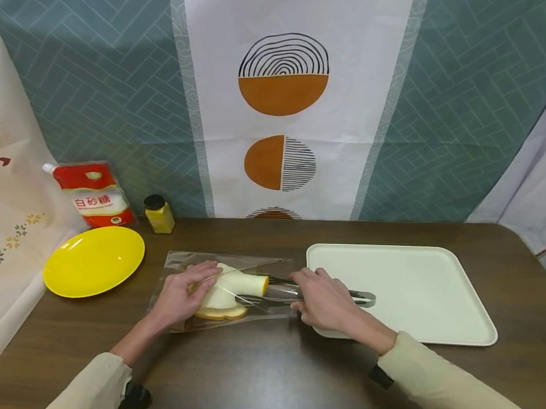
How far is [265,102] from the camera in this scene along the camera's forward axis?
1.745 feet

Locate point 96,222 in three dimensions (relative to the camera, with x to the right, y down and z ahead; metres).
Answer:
(-0.418, 0.046, 0.684)

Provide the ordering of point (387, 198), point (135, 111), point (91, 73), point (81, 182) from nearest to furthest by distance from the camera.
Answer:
point (91, 73) → point (135, 111) → point (81, 182) → point (387, 198)

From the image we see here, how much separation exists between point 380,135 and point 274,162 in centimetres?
21.4

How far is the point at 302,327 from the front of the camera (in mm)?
521

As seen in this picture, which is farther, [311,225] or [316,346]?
[311,225]

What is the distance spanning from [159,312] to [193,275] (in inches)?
3.12

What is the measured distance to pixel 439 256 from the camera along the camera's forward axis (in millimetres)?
616

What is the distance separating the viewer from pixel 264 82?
19.87 inches

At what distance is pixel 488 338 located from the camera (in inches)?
19.49

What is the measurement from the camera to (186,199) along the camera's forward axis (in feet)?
2.302

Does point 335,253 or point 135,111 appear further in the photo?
point 335,253

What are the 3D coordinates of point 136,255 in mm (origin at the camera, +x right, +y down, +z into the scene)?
(-288, 120, 613)

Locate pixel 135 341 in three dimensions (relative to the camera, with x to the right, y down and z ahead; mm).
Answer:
(-190, 212, 400)

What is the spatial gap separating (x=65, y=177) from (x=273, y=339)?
544 mm

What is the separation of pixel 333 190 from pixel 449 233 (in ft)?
1.032

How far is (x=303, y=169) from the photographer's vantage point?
0.637 m

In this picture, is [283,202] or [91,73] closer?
[91,73]

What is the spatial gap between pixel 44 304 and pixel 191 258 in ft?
0.943

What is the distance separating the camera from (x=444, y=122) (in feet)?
1.861

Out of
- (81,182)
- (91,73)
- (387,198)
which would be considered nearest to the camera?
(91,73)

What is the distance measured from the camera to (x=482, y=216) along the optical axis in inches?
27.62

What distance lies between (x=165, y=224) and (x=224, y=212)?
14.2 centimetres
